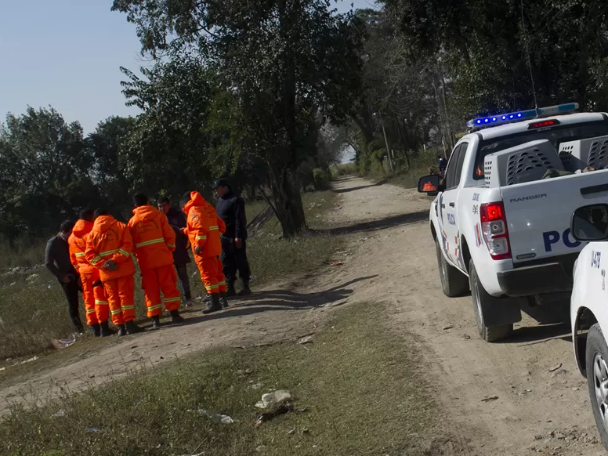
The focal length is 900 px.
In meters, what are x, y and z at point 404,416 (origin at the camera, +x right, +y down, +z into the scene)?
(0.74, 1.39, 6.70)

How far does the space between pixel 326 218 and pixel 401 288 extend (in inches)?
793

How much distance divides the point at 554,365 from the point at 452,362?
97cm

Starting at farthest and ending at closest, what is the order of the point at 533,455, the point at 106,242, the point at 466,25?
the point at 466,25
the point at 106,242
the point at 533,455

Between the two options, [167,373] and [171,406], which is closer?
[171,406]

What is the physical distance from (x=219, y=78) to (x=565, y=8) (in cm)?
1068

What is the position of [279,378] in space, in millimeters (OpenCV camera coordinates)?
(-242, 1455, 8716)

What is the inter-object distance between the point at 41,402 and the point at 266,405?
2.70 meters

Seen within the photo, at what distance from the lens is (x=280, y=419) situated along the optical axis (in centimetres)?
718

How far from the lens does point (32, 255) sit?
3818cm

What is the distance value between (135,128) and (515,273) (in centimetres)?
2272

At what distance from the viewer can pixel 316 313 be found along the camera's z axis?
501 inches

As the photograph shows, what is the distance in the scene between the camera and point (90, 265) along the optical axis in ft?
42.1

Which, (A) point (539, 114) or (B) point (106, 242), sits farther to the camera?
(B) point (106, 242)

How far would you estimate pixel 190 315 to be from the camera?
14.0 meters

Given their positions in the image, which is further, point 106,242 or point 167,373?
point 106,242

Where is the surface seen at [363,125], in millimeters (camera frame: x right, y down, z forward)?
(4728, -8110, 71296)

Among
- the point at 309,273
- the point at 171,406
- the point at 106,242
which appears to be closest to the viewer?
the point at 171,406

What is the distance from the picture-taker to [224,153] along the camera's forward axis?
87.9ft

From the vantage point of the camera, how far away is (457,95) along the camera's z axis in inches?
1326

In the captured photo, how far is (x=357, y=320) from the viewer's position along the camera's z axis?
11.2m

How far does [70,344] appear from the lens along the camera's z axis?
43.8ft

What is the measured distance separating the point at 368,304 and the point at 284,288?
3.40 meters
